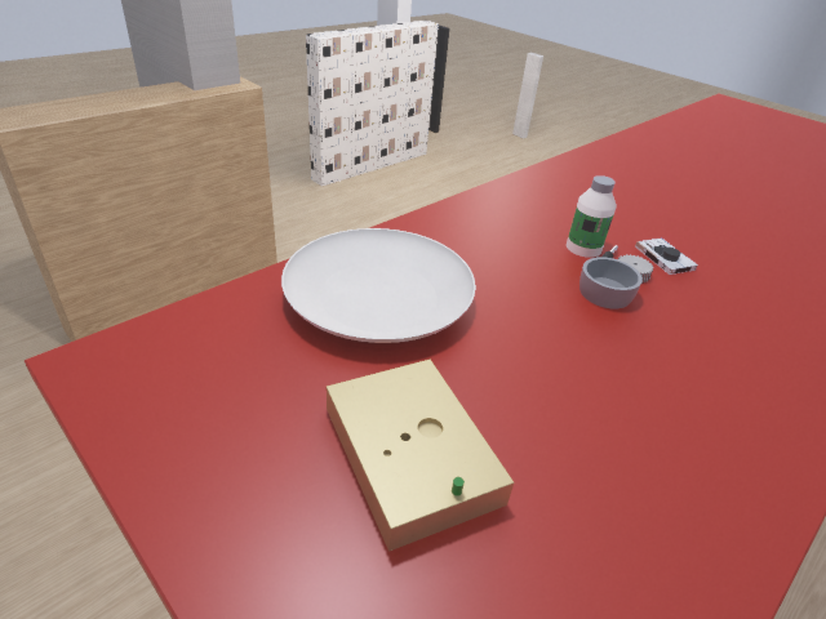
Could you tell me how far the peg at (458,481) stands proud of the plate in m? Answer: 0.013 m.
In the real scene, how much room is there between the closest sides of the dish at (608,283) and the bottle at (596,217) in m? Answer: 0.052 m.
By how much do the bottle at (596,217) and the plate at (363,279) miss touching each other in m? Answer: 0.195 m.
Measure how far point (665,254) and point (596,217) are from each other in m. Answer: 0.125 m.
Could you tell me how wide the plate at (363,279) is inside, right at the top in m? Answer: 0.235 m.
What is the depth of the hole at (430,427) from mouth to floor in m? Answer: 0.006 m.
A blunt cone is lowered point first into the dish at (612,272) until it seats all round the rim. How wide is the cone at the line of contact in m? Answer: 0.067 m.
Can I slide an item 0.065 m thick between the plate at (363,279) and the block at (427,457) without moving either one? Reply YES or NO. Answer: NO.
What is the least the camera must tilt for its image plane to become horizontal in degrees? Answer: 52 deg.
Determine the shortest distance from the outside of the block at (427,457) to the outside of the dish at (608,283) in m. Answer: 0.271 m.
